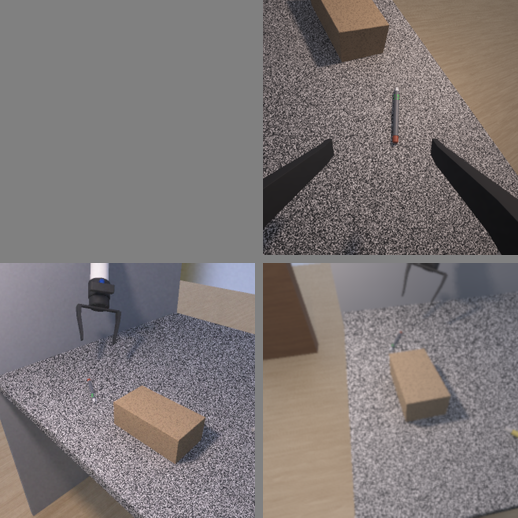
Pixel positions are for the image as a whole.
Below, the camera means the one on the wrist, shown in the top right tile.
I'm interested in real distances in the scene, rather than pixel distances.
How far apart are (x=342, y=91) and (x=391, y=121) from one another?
11.4 cm

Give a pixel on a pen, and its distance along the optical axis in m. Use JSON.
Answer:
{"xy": [396, 116], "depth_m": 0.271}

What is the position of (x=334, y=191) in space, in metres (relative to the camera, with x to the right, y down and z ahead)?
(-0.085, 0.096, 0.214)

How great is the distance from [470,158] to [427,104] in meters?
0.141

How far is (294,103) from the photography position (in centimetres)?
24.4

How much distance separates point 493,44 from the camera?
186.0 centimetres

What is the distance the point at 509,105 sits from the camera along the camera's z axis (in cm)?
150.4

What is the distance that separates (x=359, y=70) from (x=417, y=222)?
0.303 metres

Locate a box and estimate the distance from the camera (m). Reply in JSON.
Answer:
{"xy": [347, 13], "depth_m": 0.255}

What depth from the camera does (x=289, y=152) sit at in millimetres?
217

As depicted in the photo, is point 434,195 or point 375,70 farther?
point 375,70

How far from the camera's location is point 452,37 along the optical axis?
1702 mm

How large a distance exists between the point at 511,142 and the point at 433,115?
1452 millimetres

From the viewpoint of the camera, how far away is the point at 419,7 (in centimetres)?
175.9

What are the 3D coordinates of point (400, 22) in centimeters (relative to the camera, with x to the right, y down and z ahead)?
(2.7, -29.8, 39.1)

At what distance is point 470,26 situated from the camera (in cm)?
187.6

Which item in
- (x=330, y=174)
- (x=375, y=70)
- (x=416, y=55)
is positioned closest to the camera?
(x=330, y=174)

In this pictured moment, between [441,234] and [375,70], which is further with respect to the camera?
[375,70]

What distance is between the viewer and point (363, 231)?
206mm
